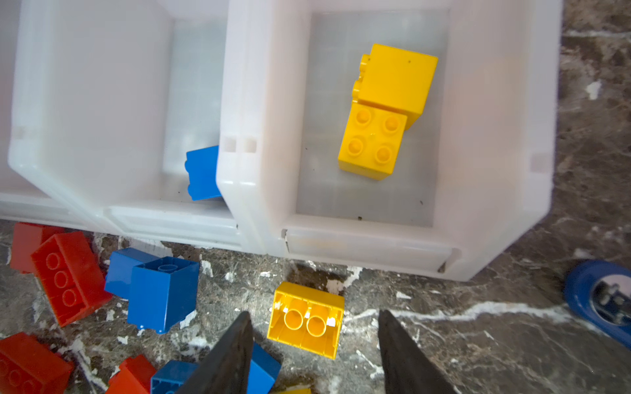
Is it untrue that the blue brick at (163, 297) is not left of the yellow square lego at (373, 134)? Format: JSON
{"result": "yes"}

If the wrist rolled 180 degrees so the camera is upside down, would the blue brick at (163, 297) show up to the left or right of the yellow square lego at (373, 134)? Format: JSON
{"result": "right"}

